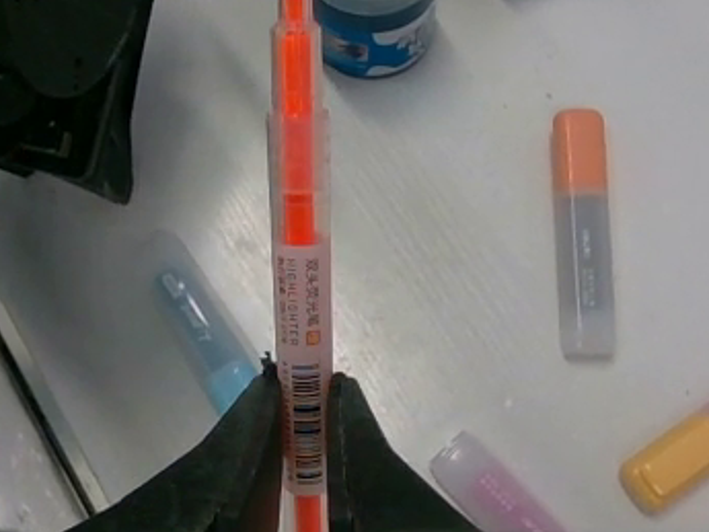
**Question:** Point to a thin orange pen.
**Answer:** [294, 114]

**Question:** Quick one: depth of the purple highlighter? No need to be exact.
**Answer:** about 338 mm

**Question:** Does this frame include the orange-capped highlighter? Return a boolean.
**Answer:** true

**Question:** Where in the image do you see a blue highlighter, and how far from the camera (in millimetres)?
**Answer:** [200, 339], 357 mm

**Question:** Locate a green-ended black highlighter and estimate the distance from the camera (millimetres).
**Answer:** I don't see any green-ended black highlighter in this image.

